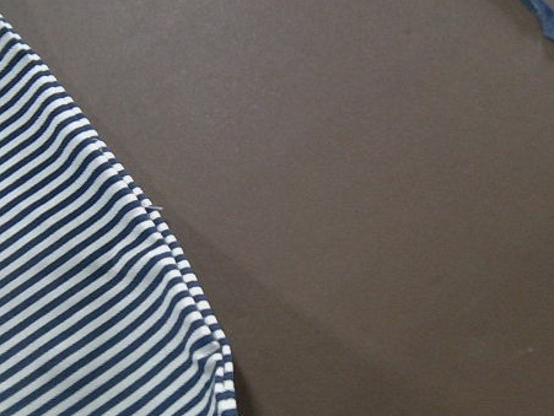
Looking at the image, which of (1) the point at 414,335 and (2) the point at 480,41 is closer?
(1) the point at 414,335

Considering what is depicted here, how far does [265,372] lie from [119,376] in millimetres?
53

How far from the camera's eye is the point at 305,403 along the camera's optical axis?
0.664 ft

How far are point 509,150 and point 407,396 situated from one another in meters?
0.100

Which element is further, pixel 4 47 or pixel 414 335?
pixel 4 47

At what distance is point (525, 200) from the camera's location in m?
0.217

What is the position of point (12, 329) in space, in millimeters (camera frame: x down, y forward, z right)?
(46, 207, -100)

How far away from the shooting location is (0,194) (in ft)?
0.725

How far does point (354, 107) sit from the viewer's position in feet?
0.750

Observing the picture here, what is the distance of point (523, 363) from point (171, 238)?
134 millimetres

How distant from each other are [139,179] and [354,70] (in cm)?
9.6

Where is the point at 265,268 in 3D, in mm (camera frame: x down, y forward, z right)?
(23, 215, -4)

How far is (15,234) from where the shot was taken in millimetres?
216

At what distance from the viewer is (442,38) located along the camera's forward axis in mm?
234

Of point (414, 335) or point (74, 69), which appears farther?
point (74, 69)

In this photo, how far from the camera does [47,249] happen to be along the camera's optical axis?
214 mm

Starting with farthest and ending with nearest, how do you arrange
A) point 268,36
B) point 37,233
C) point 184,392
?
point 268,36
point 37,233
point 184,392

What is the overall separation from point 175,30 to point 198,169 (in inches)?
2.44

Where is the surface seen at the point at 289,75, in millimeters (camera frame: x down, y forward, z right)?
(-53, 233, 5)

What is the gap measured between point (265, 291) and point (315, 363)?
1.26 inches

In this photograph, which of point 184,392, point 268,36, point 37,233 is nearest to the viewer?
point 184,392

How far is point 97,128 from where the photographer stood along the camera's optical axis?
0.230m

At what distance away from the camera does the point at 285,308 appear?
211 millimetres
